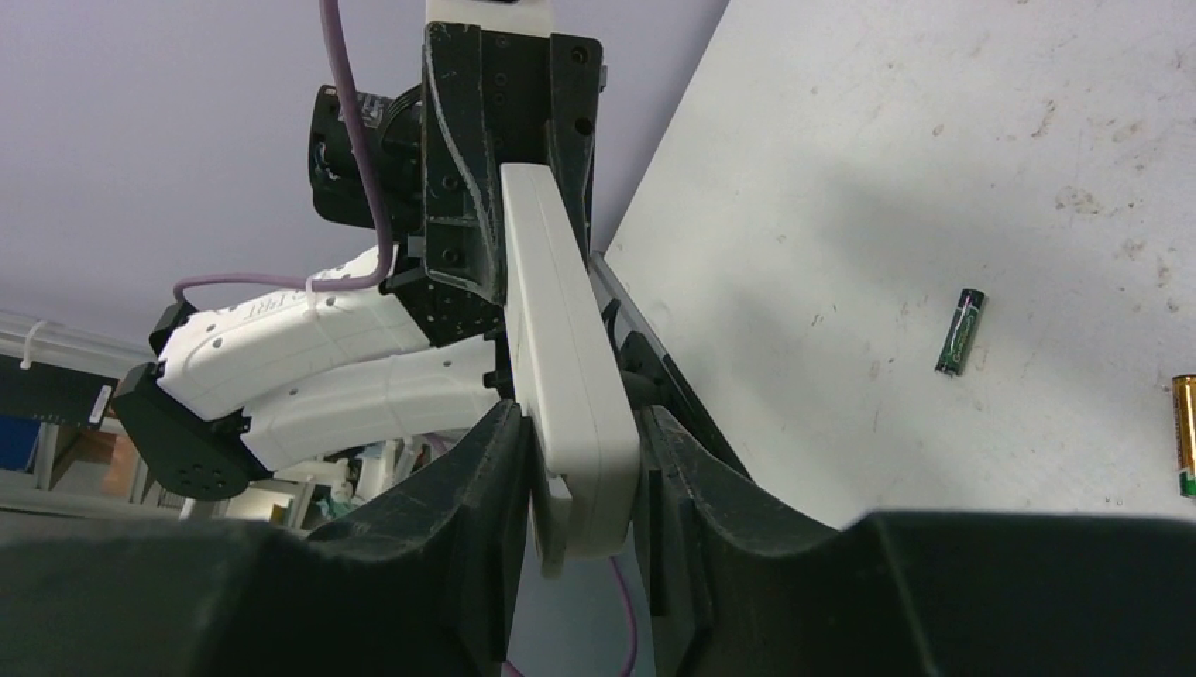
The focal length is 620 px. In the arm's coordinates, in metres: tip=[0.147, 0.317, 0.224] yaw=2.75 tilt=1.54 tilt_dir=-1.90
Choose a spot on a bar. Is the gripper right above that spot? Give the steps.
Bar: pixel (557, 339)
Where the gripper would land: (1079, 544)
Gap right in the picture: about 0.008 m (measured parallel to the ground, though from here the point appears left of the landing spot)
Gap up in the picture: about 0.014 m
Picture right, in the arm's axes = (cos(yaw), sin(yaw)) = (cos(2.75), sin(2.75)) = (-0.924, 0.382)
Picture up, in the arm's axes = (-sin(yaw), cos(yaw)) = (-0.382, -0.924)
Move = gap right * picture right + gap up * picture up = 0.008 * (-0.924, 0.382) + 0.014 * (-0.382, -0.924) = (-0.013, -0.010) m
New position = tip + move = (0.147, 0.317) + (-0.013, -0.010) = (0.134, 0.307) m
Distance to move = sqrt((-0.013)^2 + (-0.010)^2) = 0.016 m
Lined up (within 0.02 m)? 0.016 < 0.02, so yes
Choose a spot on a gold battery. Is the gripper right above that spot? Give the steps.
Gold battery: pixel (1185, 435)
Where the gripper would land: (1079, 544)
Gap right in the picture: about 0.049 m
Gap up in the picture: about 0.025 m
Picture right, in the arm's axes = (cos(yaw), sin(yaw)) = (cos(2.75), sin(2.75)) = (-0.924, 0.382)
Picture up, in the arm's axes = (-sin(yaw), cos(yaw)) = (-0.382, -0.924)
Move = gap right * picture right + gap up * picture up = 0.049 * (-0.924, 0.382) + 0.025 * (-0.382, -0.924) = (-0.055, -0.004) m
New position = tip + move = (0.147, 0.317) + (-0.055, -0.004) = (0.092, 0.313) m
Distance to move = sqrt((-0.055)^2 + (-0.004)^2) = 0.055 m
Lined up (within 0.02 m)? 0.055 >= 0.02, so no
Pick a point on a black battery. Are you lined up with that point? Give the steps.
Black battery: pixel (961, 332)
Where the gripper would land: (1079, 544)
Gap right in the picture: about -0.005 m
Gap up in the picture: about 0.105 m
Picture right, in the arm's axes = (cos(yaw), sin(yaw)) = (cos(2.75), sin(2.75)) = (-0.924, 0.382)
Picture up, in the arm's axes = (-sin(yaw), cos(yaw)) = (-0.382, -0.924)
Move = gap right * picture right + gap up * picture up = -0.005 * (-0.924, 0.382) + 0.105 * (-0.382, -0.924) = (-0.035, -0.099) m
New position = tip + move = (0.147, 0.317) + (-0.035, -0.099) = (0.112, 0.218) m
Distance to move = sqrt((-0.035)^2 + (-0.099)^2) = 0.105 m
Lined up (within 0.02 m)? 0.105 >= 0.02, so no
